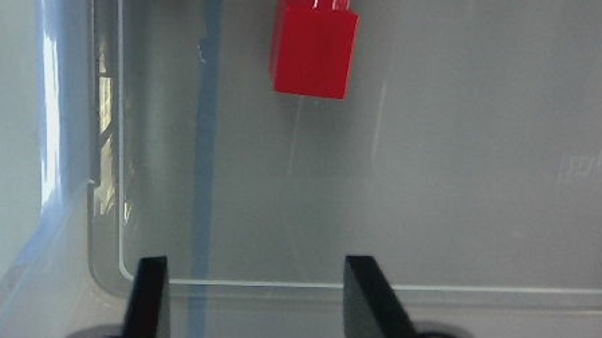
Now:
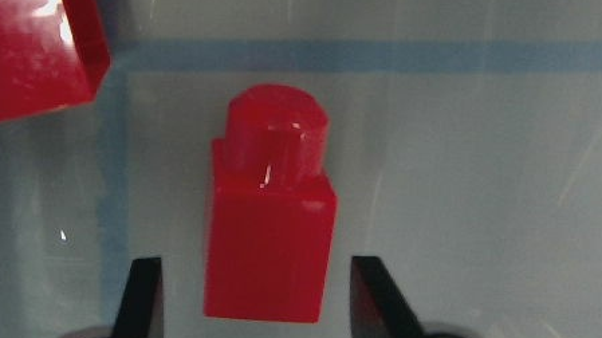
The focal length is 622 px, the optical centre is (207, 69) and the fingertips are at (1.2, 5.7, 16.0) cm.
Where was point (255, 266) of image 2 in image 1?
[306, 58]
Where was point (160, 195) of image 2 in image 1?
[241, 34]
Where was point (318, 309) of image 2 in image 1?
[344, 89]
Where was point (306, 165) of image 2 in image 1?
out of view
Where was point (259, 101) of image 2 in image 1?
out of view
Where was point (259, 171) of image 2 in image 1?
out of view
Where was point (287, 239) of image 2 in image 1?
[326, 40]
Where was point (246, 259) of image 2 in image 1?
[301, 53]
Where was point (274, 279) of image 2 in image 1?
[317, 67]
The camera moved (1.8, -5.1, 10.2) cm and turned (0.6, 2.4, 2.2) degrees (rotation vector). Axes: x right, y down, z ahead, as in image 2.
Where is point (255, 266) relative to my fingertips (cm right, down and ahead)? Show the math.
Same point in image 1: (306, 58)
Lens distortion: small
Without the rotation = (306, 58) rotated by (-0.6, -2.4, -2.2) degrees = (279, 61)
Shift in y = 61 - 266 = -205 px
Pixels from centre = 61 - 69 = -8 px
Depth = (focal length * move down - pixels from centre * move ahead) / shift = (622 * (-5.1) - (-8) * 10.2) / (-205) = (-3172.2 - (-81.6)) / (-205) = -3090.6 / (-205) = 15.1 cm
Right of the camera = (x - centre x) * depth / focal length = (255 - 207) * 15.1 / 622 = 1.2 cm
Down from the camera = (y - centre y) * depth / focal length = (266 - 69) * 15.1 / 622 = 4.8 cm
Offset = (right, down, depth) - fingertips = (1.2, 4.8, 15.1) - (1.2, 5.7, 16.0) = (0.0, -0.9, -0.9) cm
Would closing now pinch that exact spot? maybe
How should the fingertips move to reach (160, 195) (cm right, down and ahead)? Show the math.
Same point in image 1: (241, 34)
Lens distortion: small
Without the rotation = (241, 34) rotated by (-0.6, -2.4, -2.2) degrees = (214, 40)
Shift in y = 40 - 195 = -155 px
Pixels from centre = 40 - 69 = -29 px
Depth = (focal length * move down - pixels from centre * move ahead) / shift = (622 * (-5.1) - (-29) * 10.2) / (-155) = (-3172.2 - (-295.8)) / (-155) = -2876.4 / (-155) = 18.6 cm
Right of the camera = (x - centre x) * depth / focal length = (160 - 207) * 18.6 / 622 = -1.4 cm
Down from the camera = (y - centre y) * depth / focal length = (195 - 69) * 18.6 / 622 = 3.8 cm
Offset = (right, down, depth) - fingertips = (-1.4, 3.8, 18.6) - (1.2, 5.7, 16.0) = (-2.6, -1.9, 2.6) cm
Would closing now pinch that exact spot? no
